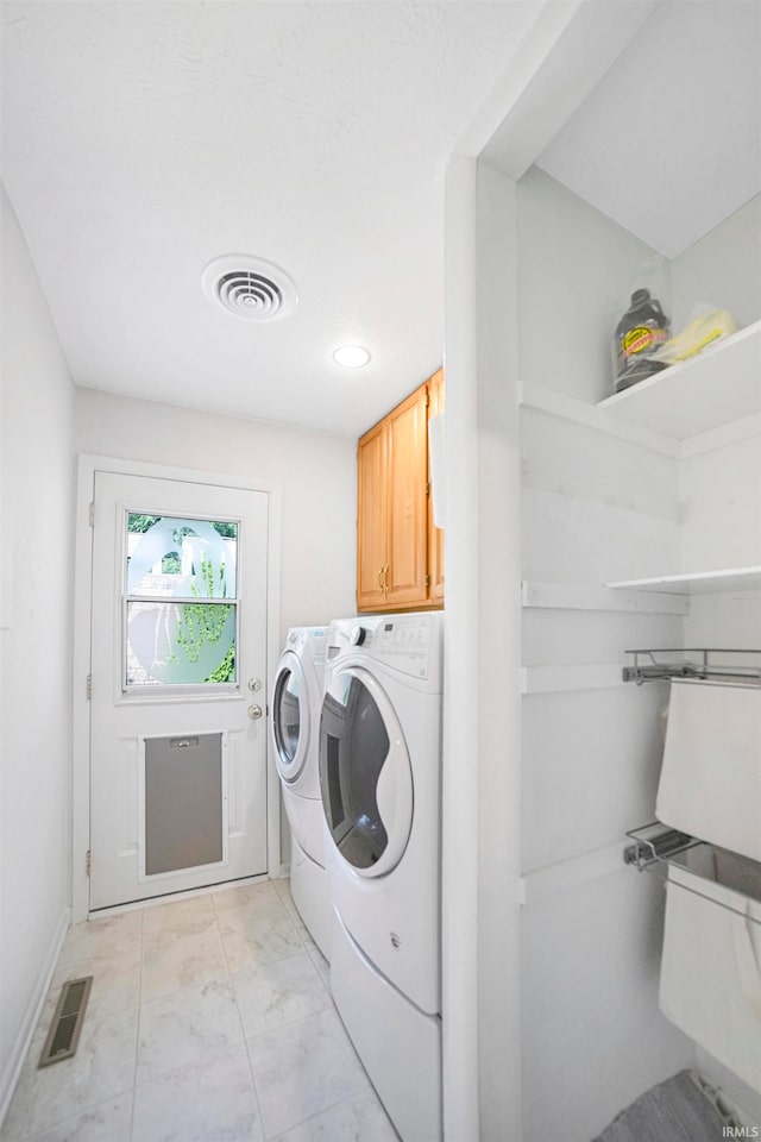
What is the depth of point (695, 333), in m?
1.01
